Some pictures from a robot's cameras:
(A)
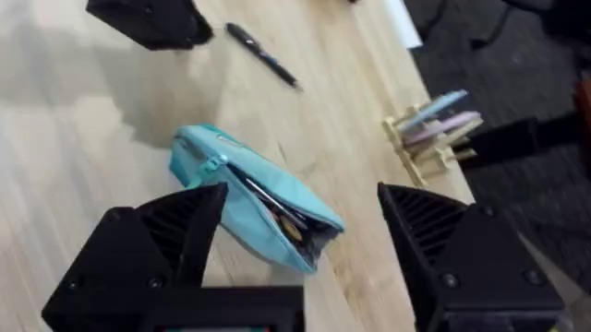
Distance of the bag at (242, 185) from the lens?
36.4 cm
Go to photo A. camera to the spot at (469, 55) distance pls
215.4 cm
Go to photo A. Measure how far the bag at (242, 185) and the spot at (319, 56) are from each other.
28.3 cm
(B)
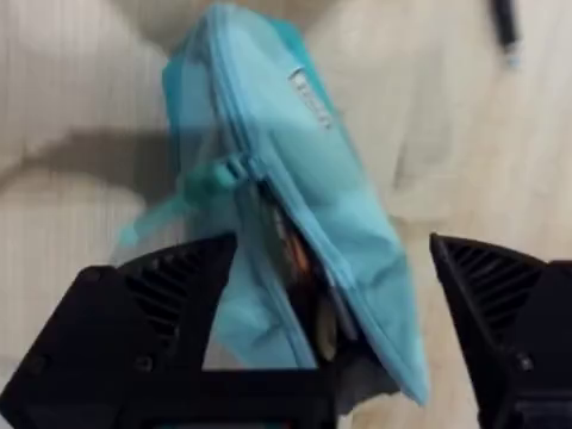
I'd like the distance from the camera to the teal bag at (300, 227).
19.1 cm
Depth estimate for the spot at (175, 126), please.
23.6 cm
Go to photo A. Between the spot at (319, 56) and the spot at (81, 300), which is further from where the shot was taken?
The spot at (319, 56)
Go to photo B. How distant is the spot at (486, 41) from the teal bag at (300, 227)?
19.3 cm
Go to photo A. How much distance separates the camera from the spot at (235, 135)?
46.3 cm
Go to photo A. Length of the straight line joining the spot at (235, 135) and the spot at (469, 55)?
215.4 cm
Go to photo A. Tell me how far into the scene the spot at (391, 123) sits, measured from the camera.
55.7 cm
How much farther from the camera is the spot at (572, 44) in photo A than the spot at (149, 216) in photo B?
236.8 cm
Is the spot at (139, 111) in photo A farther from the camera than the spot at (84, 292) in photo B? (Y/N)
Y
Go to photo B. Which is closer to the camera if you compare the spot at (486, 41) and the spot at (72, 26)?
The spot at (72, 26)
